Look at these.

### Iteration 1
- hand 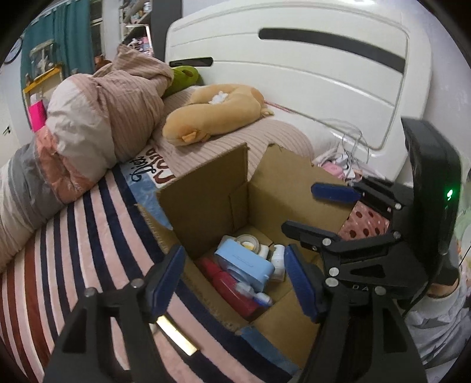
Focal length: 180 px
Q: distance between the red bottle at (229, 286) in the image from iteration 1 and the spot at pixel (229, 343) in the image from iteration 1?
Close to 9.6 centimetres.

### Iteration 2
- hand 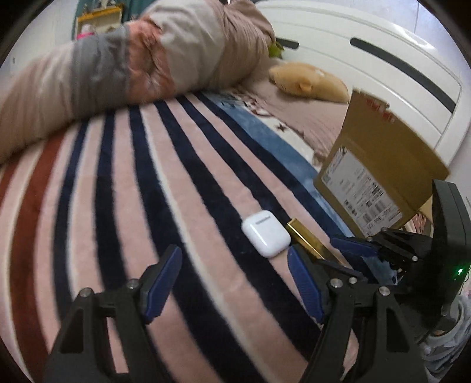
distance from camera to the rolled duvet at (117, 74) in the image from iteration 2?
Roughly 27.4 centimetres.
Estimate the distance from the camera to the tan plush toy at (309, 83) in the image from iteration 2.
About 37.1 centimetres from the camera.
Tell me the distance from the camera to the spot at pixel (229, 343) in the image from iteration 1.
I'd estimate 20.5 centimetres.
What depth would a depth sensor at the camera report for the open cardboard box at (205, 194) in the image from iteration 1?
Somewhere near 23.0 centimetres.
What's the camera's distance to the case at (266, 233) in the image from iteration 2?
Around 19.0 centimetres.
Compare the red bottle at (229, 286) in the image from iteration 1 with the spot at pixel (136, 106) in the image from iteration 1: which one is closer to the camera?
It looks like the red bottle at (229, 286) in the image from iteration 1 is nearer.
